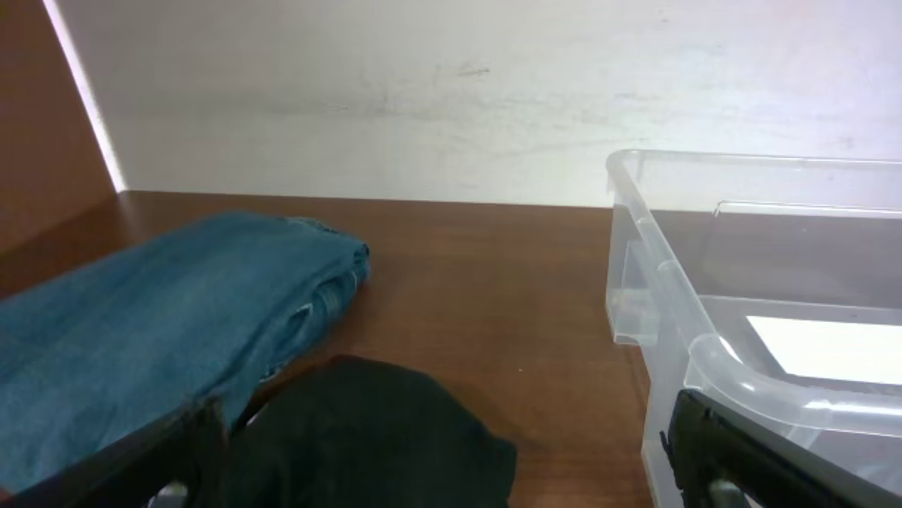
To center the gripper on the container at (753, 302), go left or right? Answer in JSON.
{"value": "right"}
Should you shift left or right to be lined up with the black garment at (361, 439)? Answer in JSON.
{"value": "left"}
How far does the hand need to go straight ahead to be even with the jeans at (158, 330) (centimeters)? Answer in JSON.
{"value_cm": 17.4}
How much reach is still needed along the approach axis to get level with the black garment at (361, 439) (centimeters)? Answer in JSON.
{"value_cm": 10.8}
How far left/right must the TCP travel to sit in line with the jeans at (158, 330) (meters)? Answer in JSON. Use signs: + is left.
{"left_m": 0.193}
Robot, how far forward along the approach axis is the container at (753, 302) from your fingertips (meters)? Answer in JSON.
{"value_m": 0.281}
